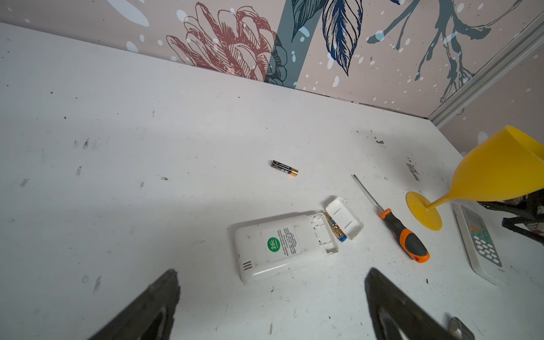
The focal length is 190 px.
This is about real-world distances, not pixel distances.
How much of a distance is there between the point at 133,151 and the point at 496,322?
1.790 feet

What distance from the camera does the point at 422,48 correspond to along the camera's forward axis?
0.51m

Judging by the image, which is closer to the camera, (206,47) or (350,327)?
(350,327)

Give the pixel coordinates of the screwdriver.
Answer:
[404, 240]

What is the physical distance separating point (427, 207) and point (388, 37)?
1.273 feet

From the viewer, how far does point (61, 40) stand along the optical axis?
0.31 meters

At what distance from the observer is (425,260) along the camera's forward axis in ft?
0.92

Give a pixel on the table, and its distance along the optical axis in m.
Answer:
(146, 148), 0.252 m

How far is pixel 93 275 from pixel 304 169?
0.908 feet

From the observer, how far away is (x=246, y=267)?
7.83 inches

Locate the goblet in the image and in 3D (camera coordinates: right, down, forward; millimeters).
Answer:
(500,174), at (302, 5, 258)

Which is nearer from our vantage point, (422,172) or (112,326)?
(112,326)

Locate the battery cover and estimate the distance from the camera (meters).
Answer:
[344,218], 0.294 meters

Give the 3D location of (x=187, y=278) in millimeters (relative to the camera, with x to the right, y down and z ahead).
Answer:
(-82, 98, 189)

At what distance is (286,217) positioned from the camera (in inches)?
10.39

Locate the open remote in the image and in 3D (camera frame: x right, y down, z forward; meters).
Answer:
[276,245], at (0.005, 0.079, 0.219)

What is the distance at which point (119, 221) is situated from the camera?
19.7cm

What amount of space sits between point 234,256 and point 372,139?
1.337ft

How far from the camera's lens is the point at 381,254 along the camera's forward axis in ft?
0.93

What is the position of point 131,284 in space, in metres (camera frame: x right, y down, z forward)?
(-0.125, 0.095, 0.173)

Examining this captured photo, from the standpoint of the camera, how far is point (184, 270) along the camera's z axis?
7.55 inches

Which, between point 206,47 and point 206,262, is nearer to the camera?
point 206,262
